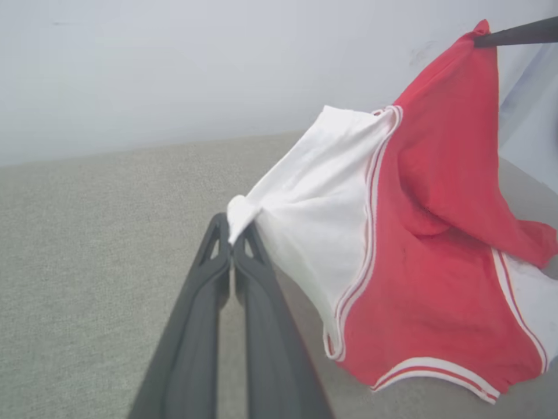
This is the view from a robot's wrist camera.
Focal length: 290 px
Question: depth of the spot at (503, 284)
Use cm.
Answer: approximately 34.5 cm

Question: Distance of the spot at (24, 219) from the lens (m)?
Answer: approximately 0.300 m

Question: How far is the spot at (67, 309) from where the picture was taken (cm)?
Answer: approximately 23.9 cm

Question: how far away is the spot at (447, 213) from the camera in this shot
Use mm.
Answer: approximately 328 mm

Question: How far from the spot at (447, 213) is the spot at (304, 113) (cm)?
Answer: approximately 49.2 cm

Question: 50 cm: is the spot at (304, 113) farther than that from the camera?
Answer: yep

